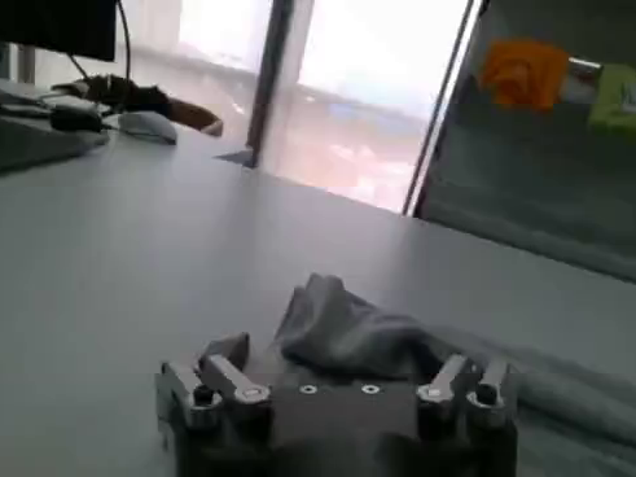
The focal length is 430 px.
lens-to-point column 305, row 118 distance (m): 1.76
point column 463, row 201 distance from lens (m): 1.22
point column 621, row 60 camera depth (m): 1.31
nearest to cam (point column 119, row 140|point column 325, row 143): point column 119, row 140
